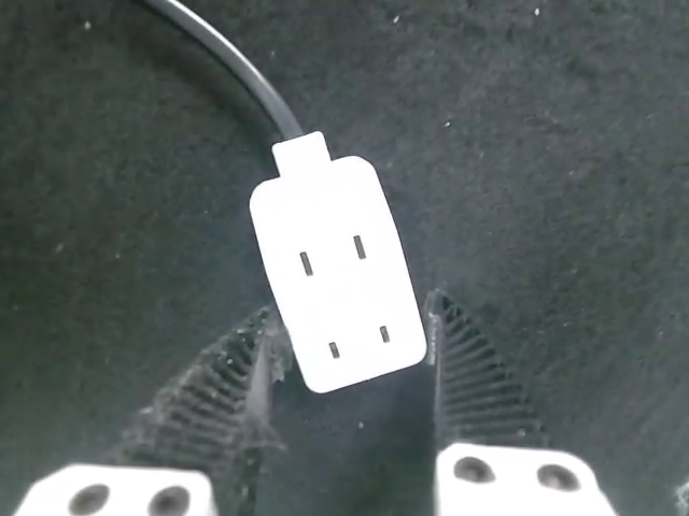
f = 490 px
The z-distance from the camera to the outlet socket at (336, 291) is 111 millimeters.
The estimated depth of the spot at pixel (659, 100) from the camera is 138 millimeters.
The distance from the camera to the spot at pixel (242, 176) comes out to 123 millimeters.
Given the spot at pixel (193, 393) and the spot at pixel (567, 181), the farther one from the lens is the spot at pixel (567, 181).
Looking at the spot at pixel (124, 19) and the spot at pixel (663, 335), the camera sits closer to the spot at pixel (124, 19).
